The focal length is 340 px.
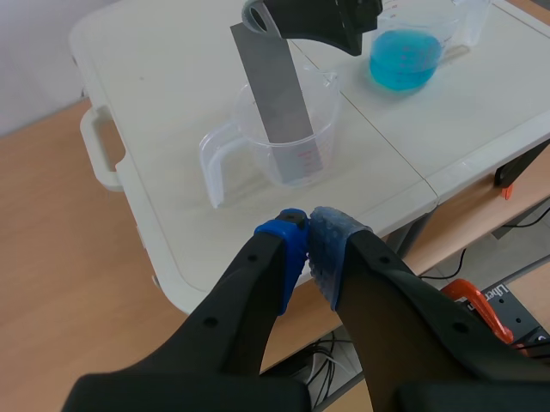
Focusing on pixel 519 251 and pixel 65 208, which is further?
pixel 519 251

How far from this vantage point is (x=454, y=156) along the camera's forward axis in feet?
1.124

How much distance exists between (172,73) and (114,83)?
0.256 feet

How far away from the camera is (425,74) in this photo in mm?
369

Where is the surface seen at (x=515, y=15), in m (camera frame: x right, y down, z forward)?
(0.300, -0.251, 0.424)

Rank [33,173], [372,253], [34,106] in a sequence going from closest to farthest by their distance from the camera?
[372,253]
[33,173]
[34,106]

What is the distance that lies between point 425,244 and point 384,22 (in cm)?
31.7

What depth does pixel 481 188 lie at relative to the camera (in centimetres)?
54.9

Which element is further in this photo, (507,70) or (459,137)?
(507,70)

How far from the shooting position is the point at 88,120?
1.425 ft

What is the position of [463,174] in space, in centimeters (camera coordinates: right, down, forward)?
(18.4, -3.8, 33.3)

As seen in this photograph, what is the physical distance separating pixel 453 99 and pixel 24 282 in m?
0.692

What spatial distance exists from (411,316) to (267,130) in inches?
10.78

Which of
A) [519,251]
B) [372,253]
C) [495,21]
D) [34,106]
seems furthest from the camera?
[519,251]

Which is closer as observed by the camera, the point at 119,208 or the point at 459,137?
the point at 459,137

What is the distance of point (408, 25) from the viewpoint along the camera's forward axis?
390 mm

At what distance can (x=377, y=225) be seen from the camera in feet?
1.045

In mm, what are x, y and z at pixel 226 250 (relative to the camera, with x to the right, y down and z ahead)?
(-49, 36, 322)

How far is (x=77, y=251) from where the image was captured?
57.7 cm

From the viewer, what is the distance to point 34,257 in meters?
0.579

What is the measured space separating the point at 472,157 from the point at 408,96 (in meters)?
0.101

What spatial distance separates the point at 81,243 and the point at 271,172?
43.3cm

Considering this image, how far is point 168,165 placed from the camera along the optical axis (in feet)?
1.231
